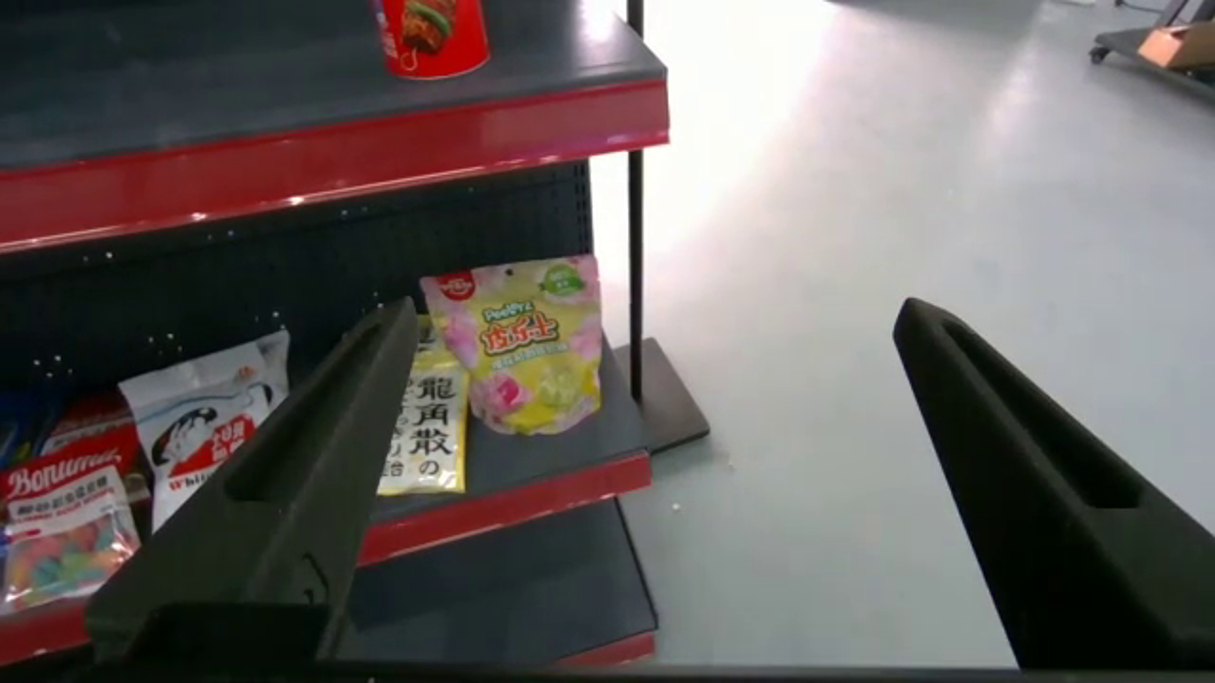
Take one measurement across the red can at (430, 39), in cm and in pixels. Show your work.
Physical size ≈ 6.2 cm
Opposite edges: (382, 39), (486, 39)
Size in pixels = 486 - 382 = 104 px
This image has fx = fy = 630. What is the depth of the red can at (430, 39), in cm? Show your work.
Depth = focal length * physical size / size in pixels = 630 * 6.2 / 104 = 37.6 cm
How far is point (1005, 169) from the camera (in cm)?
206.6
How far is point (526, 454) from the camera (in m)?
0.696
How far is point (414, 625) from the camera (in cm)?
96.5
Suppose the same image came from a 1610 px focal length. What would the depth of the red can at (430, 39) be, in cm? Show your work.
Depth = focal length * physical size / size in pixels = 1610 * 6.2 / 104 = 96.0 cm
